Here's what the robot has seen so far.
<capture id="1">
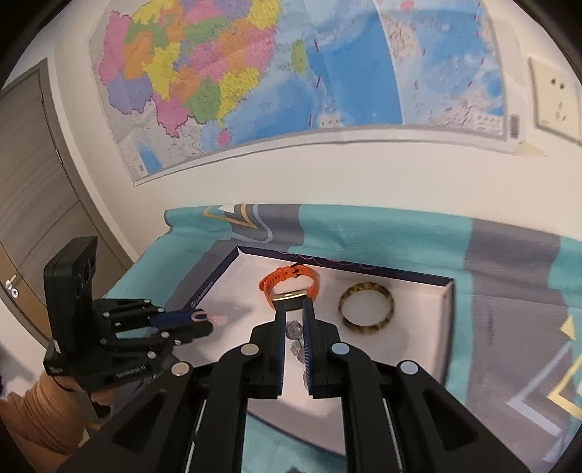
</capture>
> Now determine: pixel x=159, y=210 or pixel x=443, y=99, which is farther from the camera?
Pixel x=159, y=210.
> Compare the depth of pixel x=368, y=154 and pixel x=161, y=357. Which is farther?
Pixel x=368, y=154.
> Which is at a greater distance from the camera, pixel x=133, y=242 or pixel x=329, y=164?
Pixel x=133, y=242.
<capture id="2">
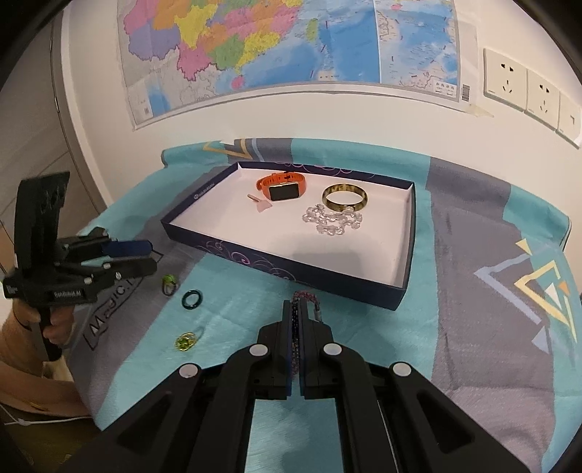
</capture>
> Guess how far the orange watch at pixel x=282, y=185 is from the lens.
Approximately 29.3 centimetres.
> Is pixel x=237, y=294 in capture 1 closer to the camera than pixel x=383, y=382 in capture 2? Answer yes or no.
No.
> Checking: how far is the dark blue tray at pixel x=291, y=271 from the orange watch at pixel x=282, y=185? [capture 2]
Approximately 14.5 centimetres.
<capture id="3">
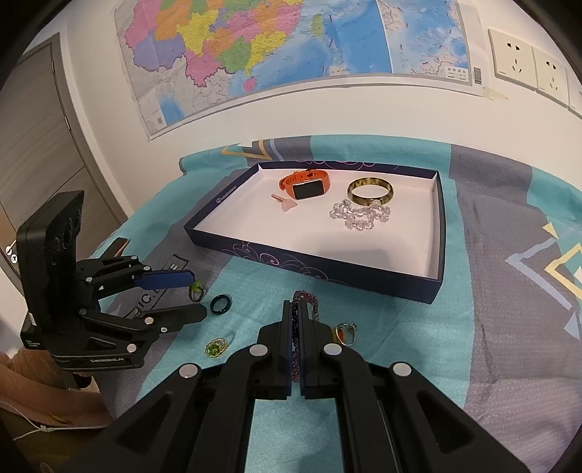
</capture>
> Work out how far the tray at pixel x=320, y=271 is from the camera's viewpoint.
Approximately 19.1 centimetres.
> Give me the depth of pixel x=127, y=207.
Approximately 115.2 centimetres.
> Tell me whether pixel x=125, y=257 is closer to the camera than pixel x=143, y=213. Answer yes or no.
Yes.
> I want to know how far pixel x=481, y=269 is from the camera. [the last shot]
Approximately 15.7 centimetres.
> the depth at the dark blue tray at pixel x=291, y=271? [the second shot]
Approximately 19.6 centimetres.
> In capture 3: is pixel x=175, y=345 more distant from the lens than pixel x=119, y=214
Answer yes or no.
No.
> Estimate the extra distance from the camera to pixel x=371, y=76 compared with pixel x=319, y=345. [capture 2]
Approximately 17.5 centimetres.
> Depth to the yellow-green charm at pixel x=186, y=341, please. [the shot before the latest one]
Approximately 16.9 centimetres.
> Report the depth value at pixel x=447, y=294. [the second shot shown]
Approximately 17.2 centimetres.
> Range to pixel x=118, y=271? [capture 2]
Approximately 14.9 centimetres.
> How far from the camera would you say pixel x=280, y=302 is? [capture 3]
Approximately 19.4 centimetres.
